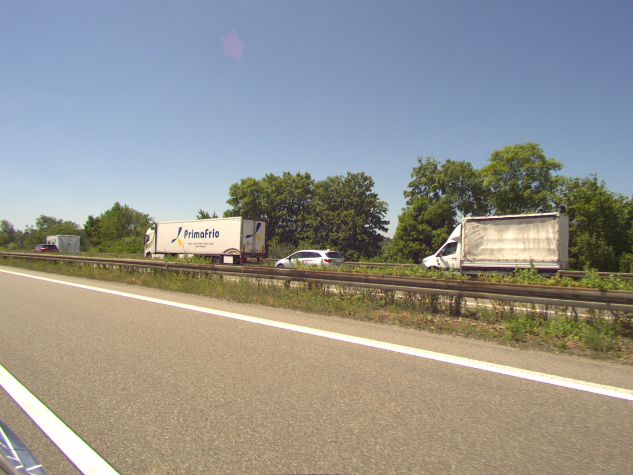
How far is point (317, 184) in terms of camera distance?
44.1 meters

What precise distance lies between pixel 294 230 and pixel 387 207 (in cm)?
1063

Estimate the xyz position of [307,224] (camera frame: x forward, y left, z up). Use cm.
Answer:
(4209, 101, 138)

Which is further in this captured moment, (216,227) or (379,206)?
(379,206)

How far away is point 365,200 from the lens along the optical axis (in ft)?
125

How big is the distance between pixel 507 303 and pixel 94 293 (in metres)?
11.1

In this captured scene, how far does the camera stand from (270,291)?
10883 millimetres

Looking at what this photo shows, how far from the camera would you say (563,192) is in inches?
1052

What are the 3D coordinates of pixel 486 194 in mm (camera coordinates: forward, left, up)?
(33189, -14311, 3472)

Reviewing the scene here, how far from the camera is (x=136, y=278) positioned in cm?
1590

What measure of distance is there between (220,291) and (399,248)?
84.7 feet

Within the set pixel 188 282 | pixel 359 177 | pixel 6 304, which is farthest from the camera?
pixel 359 177

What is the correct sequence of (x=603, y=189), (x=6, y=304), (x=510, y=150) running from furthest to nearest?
(x=510, y=150) > (x=603, y=189) > (x=6, y=304)

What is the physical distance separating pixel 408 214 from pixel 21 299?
2927 cm

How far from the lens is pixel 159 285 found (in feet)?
43.2

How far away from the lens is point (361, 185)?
3983 cm

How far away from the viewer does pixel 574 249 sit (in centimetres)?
1712

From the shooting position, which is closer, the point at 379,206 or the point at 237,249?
the point at 237,249

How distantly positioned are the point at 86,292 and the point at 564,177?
30.5 metres

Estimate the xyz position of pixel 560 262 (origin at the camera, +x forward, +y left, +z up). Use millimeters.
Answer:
(17377, -10705, -1060)

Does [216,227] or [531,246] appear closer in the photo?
[531,246]

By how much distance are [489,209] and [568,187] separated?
6.55m

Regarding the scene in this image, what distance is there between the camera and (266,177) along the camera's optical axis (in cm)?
4963
